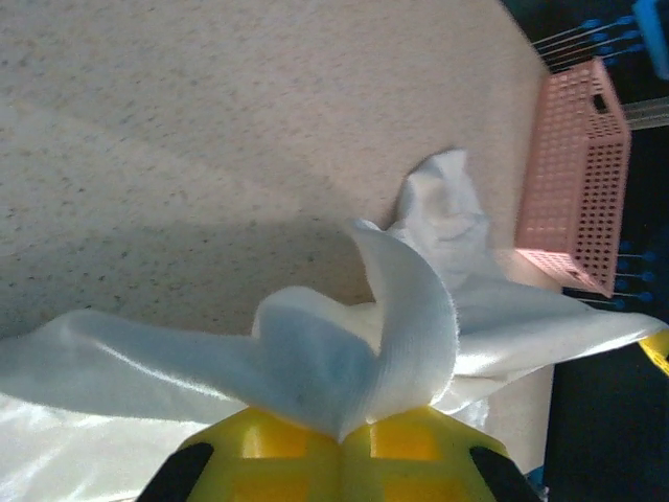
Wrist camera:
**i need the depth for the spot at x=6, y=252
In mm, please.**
210

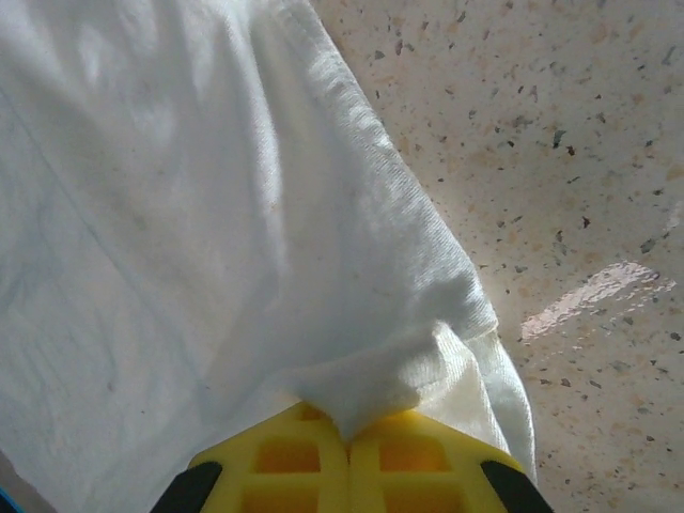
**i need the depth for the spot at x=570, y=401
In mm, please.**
126

